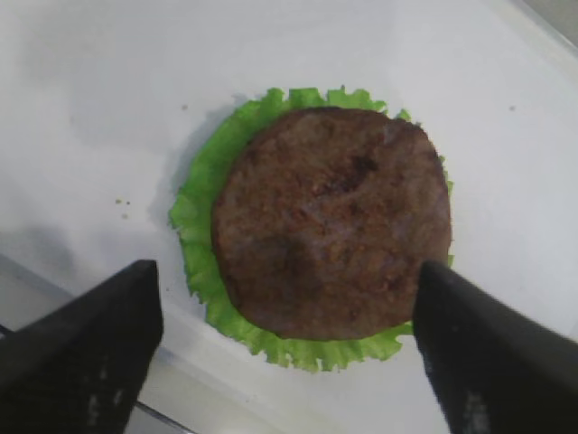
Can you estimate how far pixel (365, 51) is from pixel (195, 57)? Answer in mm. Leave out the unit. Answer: 76
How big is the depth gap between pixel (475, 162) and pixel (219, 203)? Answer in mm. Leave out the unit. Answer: 50
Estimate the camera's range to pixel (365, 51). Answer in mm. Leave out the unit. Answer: 202
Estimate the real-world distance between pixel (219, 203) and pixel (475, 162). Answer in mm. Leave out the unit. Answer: 128
